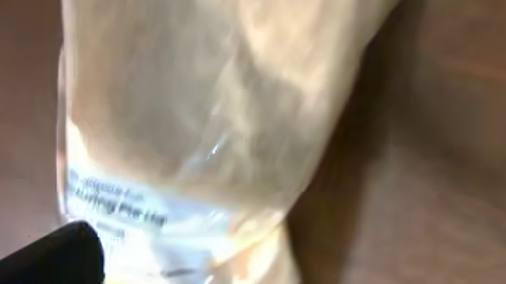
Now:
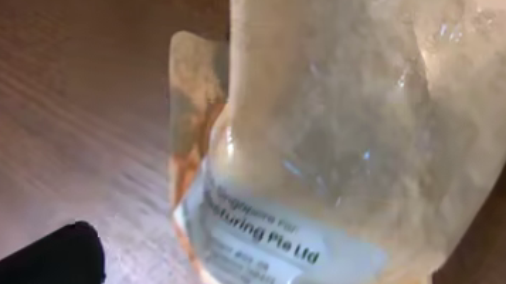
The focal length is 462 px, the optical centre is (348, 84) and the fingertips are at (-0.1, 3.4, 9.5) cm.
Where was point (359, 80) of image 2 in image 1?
[191, 63]
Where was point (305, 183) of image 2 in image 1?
[144, 157]
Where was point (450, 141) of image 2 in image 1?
[278, 106]
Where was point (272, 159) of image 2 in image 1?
[112, 139]
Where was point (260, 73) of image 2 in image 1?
[93, 68]
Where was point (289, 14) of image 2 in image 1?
[117, 15]
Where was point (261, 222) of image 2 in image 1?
[111, 195]
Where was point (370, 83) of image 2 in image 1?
[202, 64]
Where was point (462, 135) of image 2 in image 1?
[288, 99]
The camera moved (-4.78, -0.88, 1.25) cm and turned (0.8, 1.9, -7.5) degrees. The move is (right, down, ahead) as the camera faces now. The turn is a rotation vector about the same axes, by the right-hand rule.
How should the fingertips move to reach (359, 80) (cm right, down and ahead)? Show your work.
In image 1: (191, 63)
Lens distortion: small
With the camera's turn undone = (191, 63) rotated by (-0.8, -1.9, 7.5) degrees = (178, 48)
Parallax in x = 178 - 359 = -181 px
Pixels from centre = 178 - 348 = -170 px
Depth = (focal length * move right - pixels from centre * move ahead) / parallax = (462 * (-4.78) - (-170) * 1.25) / (-181) = (-2208.36 - (-212.5)) / (-181) = -1995.86 / (-181) = 11.0 cm
Right of the camera = (x - centre x) * depth / focal length = (359 - 348) * 11.0 / 462 = 0.3 cm
Down from the camera = (y - centre y) * depth / focal length = (80 - 84) * 11.0 / 462 = -0.1 cm
Offset = (right, down, depth) - fingertips = (0.3, -0.1, 11.0) - (-0.1, 3.4, 9.5) = (0.4, -3.5, 1.5) cm
Would the fingertips close on that exact spot? no
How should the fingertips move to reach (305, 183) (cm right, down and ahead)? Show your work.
In image 1: (144, 157)
Lens distortion: small
With the camera's turn undone = (144, 157) rotated by (-0.8, -1.9, 7.5) degrees = (117, 136)
Parallax in x = 117 - 305 = -188 px
Pixels from centre = 117 - 348 = -231 px
Depth = (focal length * move right - pixels from centre * move ahead) / parallax = (462 * (-4.78) - (-231) * 1.25) / (-188) = (-2208.36 - (-288.75)) / (-188) = -1919.61 / (-188) = 10.2 cm
Right of the camera = (x - centre x) * depth / focal length = (305 - 348) * 10.2 / 462 = -0.9 cm
Down from the camera = (y - centre y) * depth / focal length = (183 - 84) * 10.2 / 462 = 2.2 cm
Offset = (right, down, depth) - fingertips = (-0.9, 2.2, 10.2) - (-0.1, 3.4, 9.5) = (-0.8, -1.2, 0.7) cm
Would the fingertips close on that exact spot? maybe
